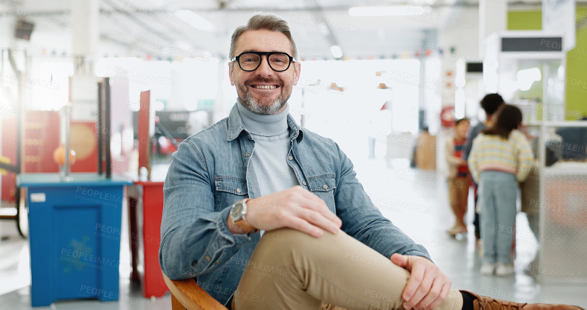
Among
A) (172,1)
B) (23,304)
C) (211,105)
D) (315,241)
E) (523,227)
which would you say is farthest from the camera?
(211,105)

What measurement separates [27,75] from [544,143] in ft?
20.7

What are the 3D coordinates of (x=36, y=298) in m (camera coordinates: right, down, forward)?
(-1.64, 0.91, 2.80)

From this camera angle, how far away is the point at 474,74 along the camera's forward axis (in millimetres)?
6484

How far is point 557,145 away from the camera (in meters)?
3.39

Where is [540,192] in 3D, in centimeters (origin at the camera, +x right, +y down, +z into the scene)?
(193, 29, 342)

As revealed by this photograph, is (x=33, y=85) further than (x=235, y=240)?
Yes

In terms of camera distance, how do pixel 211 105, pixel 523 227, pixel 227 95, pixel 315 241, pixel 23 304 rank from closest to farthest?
pixel 315 241
pixel 23 304
pixel 523 227
pixel 227 95
pixel 211 105

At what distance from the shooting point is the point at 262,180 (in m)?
1.47

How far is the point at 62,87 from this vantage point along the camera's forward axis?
32.4ft

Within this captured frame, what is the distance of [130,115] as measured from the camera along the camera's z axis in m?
7.98

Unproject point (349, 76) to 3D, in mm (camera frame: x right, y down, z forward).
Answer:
(1557, -2184, 12172)

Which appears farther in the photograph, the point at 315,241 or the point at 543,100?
the point at 543,100

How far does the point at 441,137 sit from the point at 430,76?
8.74 feet

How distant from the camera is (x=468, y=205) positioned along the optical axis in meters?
7.50

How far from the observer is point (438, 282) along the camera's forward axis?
1.14 metres

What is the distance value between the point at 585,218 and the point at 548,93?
2.89 m

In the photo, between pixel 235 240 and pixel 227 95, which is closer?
pixel 235 240

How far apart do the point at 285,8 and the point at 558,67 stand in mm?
5451

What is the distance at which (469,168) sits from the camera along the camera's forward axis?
471cm

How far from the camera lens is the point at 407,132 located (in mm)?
14086

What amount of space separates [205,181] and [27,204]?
1954mm

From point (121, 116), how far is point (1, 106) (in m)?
1.66
